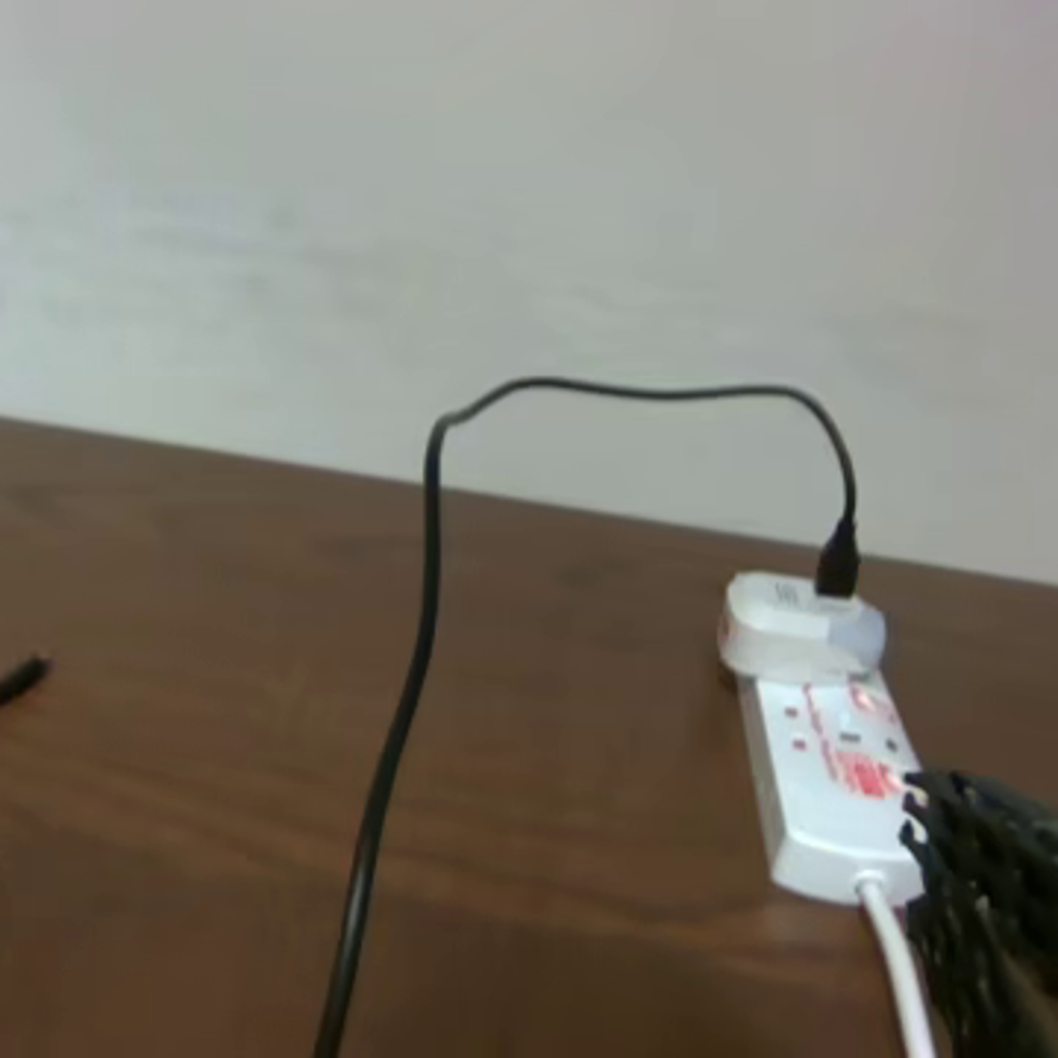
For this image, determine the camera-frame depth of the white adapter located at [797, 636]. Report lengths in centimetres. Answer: 41.4 cm
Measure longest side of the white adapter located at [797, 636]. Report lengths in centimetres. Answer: 7.0 cm
